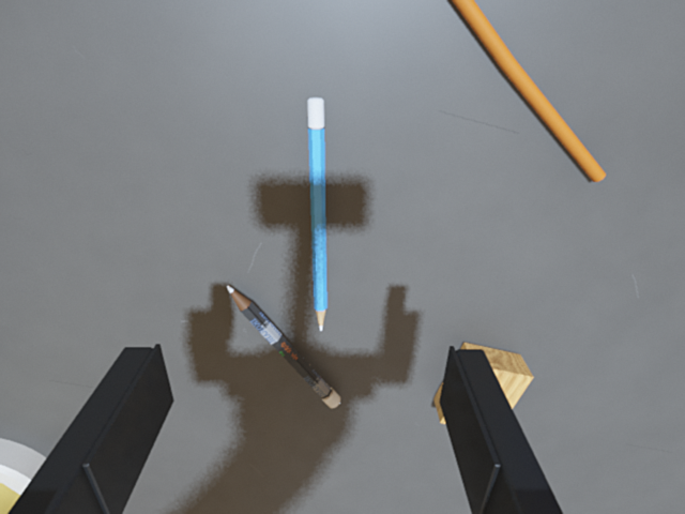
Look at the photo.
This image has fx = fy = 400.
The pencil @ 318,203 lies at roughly 0.198 metres from the camera.
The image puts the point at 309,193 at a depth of 0.203 metres.
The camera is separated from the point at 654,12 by 0.167 metres.
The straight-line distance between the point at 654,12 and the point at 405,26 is 0.105 metres.
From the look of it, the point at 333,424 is 0.285 metres from the camera.
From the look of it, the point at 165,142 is 0.190 metres from the camera.
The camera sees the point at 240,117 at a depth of 0.185 metres.
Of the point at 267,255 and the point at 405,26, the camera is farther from the point at 267,255.
